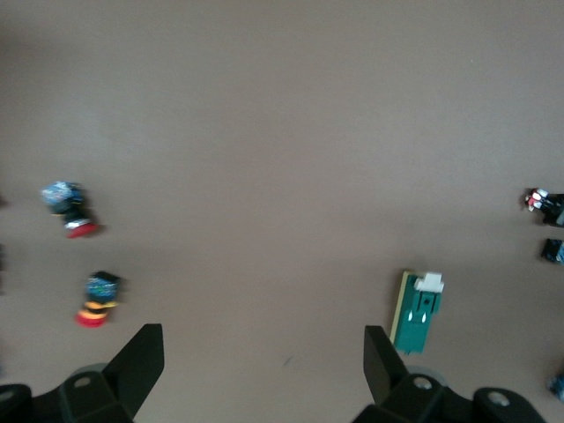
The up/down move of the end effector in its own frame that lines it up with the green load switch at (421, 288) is 71 mm down.
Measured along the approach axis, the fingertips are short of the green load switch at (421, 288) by 320 mm.
